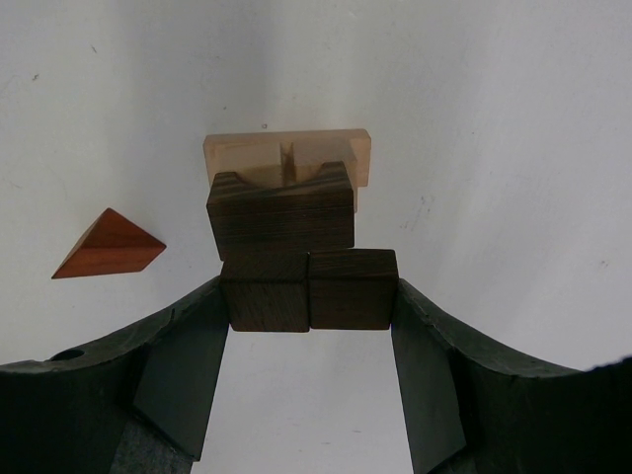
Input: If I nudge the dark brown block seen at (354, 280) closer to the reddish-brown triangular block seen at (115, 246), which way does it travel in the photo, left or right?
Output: left
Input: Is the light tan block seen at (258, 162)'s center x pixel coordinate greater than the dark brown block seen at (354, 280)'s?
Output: no
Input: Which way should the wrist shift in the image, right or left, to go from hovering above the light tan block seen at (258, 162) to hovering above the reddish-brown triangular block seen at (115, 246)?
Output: left
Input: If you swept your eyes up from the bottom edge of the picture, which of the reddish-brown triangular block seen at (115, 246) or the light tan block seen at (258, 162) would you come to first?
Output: the reddish-brown triangular block
